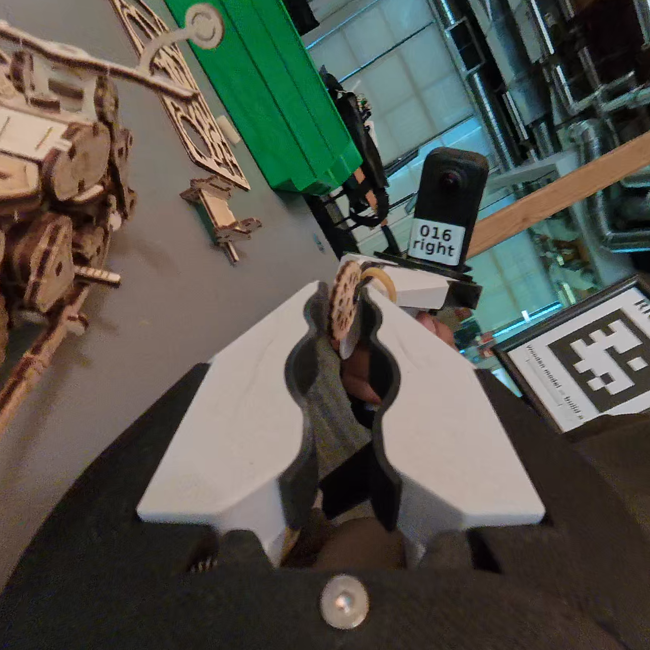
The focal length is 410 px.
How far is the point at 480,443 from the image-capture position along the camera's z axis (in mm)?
74

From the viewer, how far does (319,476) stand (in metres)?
0.26

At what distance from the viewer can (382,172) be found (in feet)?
5.53

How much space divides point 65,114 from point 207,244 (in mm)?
139

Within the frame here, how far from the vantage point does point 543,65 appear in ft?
12.91

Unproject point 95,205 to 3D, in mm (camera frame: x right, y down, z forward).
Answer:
(-67, -35, 124)

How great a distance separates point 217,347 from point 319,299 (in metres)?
0.10

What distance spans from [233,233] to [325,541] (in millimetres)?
191

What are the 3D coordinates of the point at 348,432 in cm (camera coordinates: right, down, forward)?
(2.3, 9.9, 36.9)

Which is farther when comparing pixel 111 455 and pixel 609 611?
pixel 111 455

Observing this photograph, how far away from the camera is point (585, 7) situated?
11.437ft

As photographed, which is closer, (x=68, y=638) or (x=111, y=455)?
(x=68, y=638)

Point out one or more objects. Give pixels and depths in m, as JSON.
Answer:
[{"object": "grey table", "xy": [159, 366], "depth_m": 0.161}]

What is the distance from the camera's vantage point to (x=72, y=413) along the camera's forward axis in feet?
0.39

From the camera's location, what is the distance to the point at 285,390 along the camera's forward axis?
8.8cm

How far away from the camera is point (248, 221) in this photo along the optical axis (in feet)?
0.80

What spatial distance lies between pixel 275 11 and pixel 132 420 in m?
0.42
